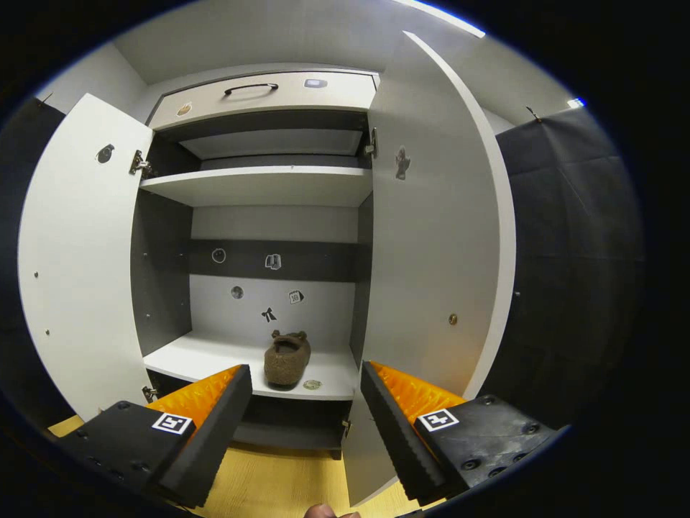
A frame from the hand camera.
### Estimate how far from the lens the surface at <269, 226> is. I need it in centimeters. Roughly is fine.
The distance from the camera to the surface at <269, 226> is 64 cm.

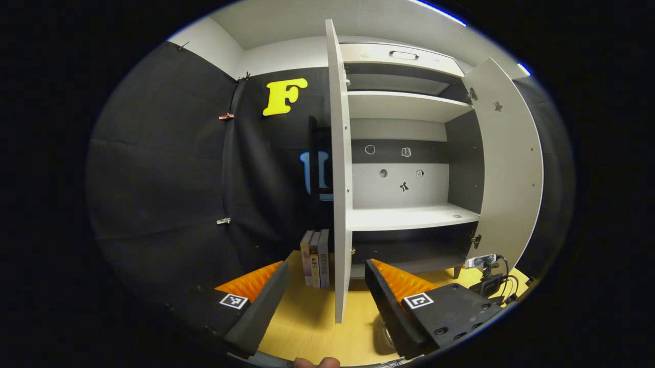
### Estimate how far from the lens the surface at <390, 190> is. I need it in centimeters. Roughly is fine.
The distance from the camera to the surface at <390, 190> is 71 cm.

